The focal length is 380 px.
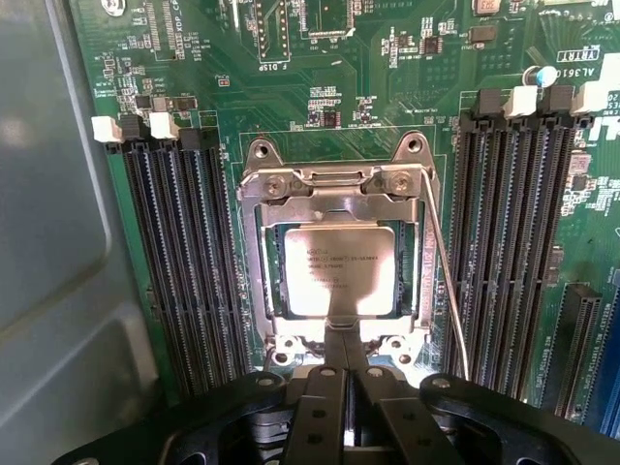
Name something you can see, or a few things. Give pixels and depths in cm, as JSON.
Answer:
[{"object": "thin locking lever", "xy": [447, 281], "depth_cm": 15.2}, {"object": "seated cpu", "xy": [338, 271], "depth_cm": 14.9}, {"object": "green board", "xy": [320, 58], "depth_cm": 12.9}, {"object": "cpu cover", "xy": [334, 200], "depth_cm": 14.0}]

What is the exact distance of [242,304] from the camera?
0.167 meters

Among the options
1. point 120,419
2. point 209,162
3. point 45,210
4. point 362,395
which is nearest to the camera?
point 362,395

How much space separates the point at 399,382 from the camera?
0.107 metres

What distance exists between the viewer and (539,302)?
0.152 metres

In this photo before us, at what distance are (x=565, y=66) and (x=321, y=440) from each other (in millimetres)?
135

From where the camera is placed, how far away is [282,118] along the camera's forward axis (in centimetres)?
13.8

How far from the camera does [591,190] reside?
5.40 inches

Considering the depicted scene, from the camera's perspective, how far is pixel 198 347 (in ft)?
0.575

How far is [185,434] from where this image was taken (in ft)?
0.265

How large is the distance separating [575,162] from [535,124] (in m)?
0.026

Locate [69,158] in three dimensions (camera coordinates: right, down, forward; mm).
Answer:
(-85, -28, 133)

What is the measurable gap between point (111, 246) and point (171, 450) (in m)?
0.102

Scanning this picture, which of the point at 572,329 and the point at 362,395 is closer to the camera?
the point at 362,395

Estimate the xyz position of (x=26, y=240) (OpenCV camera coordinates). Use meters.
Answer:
(-0.086, 0.001, 0.115)

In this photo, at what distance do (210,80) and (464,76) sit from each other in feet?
0.288

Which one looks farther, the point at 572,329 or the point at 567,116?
the point at 572,329

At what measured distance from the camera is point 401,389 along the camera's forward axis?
10.0cm
